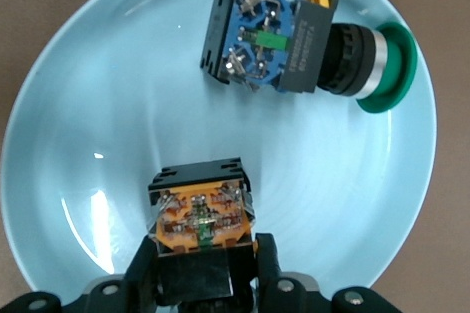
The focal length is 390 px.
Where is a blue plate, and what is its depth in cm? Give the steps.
Position in the image: (117, 104)
Endpoints: (8, 125), (435, 115)
Apparent span = sqrt((435 - 8)^2 + (125 - 115)^2) = 427 px
Real span ≈ 17.3 cm
Depth = focal length * real span / apparent span = 390 * 17.3 / 427 = 15.8 cm
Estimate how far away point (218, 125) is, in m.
0.168
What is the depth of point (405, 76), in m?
0.149
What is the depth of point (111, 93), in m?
0.150
